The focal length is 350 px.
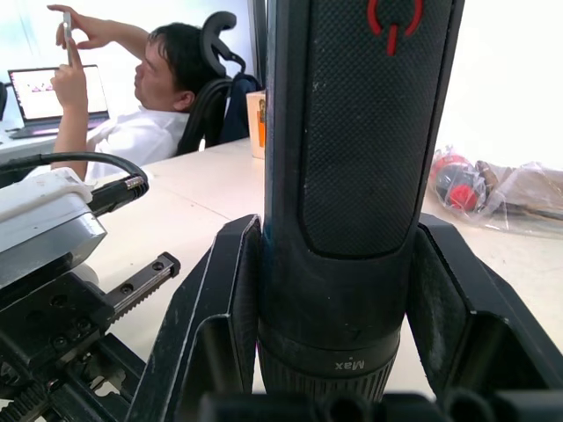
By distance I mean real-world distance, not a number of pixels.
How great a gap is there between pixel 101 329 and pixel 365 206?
120 mm

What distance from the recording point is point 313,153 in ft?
0.211

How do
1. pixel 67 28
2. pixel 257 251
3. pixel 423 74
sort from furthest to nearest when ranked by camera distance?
pixel 67 28 → pixel 257 251 → pixel 423 74

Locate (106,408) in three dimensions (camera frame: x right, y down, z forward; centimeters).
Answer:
(-6.0, 6.7, 11.5)

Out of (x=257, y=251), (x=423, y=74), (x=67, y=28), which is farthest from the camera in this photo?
(x=67, y=28)

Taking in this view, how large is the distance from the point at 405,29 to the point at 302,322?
0.061 metres

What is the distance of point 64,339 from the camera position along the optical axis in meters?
0.123

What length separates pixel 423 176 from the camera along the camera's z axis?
0.225 feet

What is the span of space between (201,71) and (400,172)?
89.1 cm

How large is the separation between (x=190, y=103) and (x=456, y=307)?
896 millimetres

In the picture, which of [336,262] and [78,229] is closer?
[336,262]

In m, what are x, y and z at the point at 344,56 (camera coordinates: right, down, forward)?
(0.010, -0.026, 0.059)

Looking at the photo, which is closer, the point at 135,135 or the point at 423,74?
the point at 423,74

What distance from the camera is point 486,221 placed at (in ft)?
1.334

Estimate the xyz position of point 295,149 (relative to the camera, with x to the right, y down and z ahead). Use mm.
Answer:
(2, -12, 65)

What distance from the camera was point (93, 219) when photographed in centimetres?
11.2

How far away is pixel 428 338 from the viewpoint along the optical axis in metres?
0.071

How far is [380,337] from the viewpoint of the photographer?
0.080 m

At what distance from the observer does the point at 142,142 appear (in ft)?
2.736

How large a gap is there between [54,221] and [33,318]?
0.147 ft

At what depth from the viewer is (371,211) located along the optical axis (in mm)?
67

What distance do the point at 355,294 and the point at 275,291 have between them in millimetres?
18

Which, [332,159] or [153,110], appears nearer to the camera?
[332,159]
